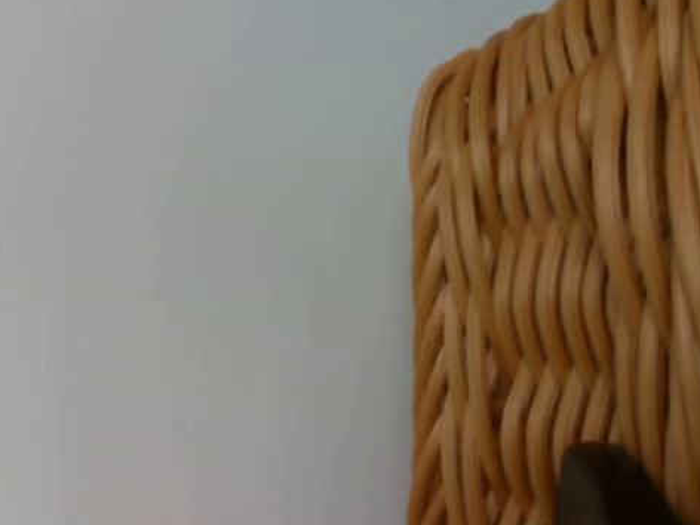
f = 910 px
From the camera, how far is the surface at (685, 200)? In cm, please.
9.7 cm from the camera.
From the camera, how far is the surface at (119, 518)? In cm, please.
18.4 cm from the camera.
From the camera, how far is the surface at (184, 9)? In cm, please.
21.1 cm from the camera.
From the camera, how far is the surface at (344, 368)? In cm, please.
22.3 cm from the camera.
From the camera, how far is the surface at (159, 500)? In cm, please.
19.0 cm from the camera.
